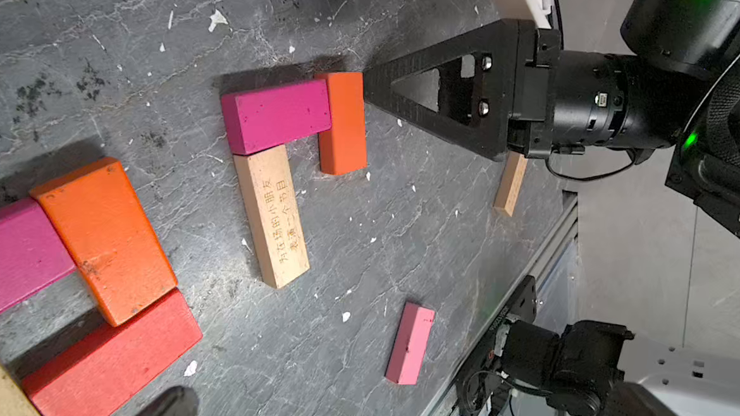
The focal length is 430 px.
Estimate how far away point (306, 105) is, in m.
0.238
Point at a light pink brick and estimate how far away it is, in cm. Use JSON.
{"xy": [415, 324], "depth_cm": 35.2}
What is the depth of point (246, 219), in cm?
23.3
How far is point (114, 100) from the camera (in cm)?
17.7
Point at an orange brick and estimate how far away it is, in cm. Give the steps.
Pixel: (91, 203)
Edge pixels: (72, 172), (151, 304)
Span in pixels = √((151 − 72)² + (304 − 172)²) = 154 px
Actual span ≈ 6.0 cm
Distance = focal length × actual span ÷ span in pixels = 430 × 6.0 ÷ 154 = 16.8 cm
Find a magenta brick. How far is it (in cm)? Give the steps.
Pixel: (276, 116)
Edge pixels: (225, 126), (329, 109)
Span in pixels = √((329 − 225)² + (126 − 109)²) = 105 px
Actual span ≈ 6.0 cm
Distance = focal length × actual span ÷ span in pixels = 430 × 6.0 ÷ 105 = 24.6 cm
